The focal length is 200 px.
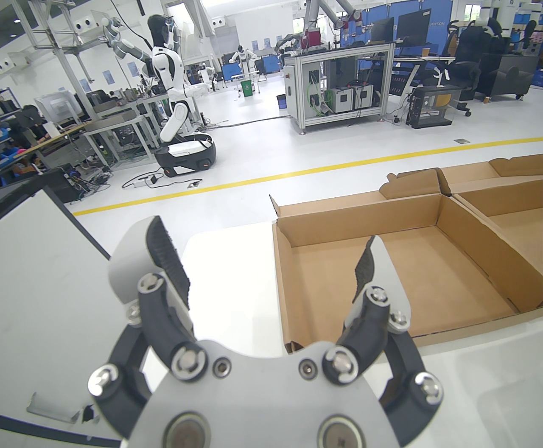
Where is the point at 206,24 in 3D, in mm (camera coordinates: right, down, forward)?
(-1446, -5040, 4741)

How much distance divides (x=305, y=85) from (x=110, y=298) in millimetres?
2949

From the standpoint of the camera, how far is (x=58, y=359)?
1.106ft

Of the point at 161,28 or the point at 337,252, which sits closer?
the point at 337,252

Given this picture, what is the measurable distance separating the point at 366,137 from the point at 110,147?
3978 millimetres

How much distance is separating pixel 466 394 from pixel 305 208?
0.490 m

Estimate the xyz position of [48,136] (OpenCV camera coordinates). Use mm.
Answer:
(-3145, -1312, 2698)

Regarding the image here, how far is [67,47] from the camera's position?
103.30 inches

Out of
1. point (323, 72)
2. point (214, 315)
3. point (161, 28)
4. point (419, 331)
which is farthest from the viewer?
point (323, 72)

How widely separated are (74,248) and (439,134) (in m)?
3.165

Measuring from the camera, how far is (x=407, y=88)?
244.8cm

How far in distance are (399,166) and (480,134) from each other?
1235mm

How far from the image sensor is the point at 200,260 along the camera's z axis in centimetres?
43.5

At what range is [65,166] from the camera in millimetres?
2544

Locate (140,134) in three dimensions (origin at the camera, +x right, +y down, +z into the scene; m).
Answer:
(-1.904, -1.410, 3.032)

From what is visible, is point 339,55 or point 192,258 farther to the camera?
point 339,55

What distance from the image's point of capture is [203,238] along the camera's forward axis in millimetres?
486

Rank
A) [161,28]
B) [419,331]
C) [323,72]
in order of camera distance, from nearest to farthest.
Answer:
[419,331] → [161,28] → [323,72]

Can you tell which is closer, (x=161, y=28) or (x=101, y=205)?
(x=161, y=28)

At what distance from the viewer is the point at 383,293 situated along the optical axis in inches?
3.32

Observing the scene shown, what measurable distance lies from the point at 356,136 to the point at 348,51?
3.278ft

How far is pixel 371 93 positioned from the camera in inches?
103.07

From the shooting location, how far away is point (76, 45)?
2.730m
